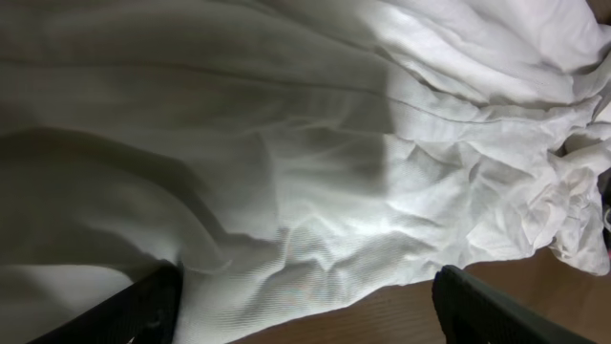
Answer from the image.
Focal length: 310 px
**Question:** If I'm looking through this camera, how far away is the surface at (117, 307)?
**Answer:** The estimated depth of the surface at (117, 307) from the camera is 6.7cm.

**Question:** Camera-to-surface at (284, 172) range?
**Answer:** The camera's distance to the surface at (284, 172) comes out to 10.1cm.

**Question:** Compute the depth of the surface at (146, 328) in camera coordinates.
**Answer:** The distance from the camera to the surface at (146, 328) is 7.8cm.

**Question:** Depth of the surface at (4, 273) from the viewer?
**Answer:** The picture puts the surface at (4, 273) at a depth of 6.9cm.

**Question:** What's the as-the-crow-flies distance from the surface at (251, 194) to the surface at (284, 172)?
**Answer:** A straight line from the surface at (251, 194) to the surface at (284, 172) would be 1.3cm long.

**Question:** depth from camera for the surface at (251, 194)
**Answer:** The camera sees the surface at (251, 194) at a depth of 9.6cm.

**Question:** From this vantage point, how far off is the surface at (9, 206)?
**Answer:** Looking through the camera, the surface at (9, 206) is about 6.8cm away.

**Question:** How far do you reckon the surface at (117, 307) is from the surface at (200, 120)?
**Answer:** The surface at (117, 307) and the surface at (200, 120) sit about 4.9cm from each other.

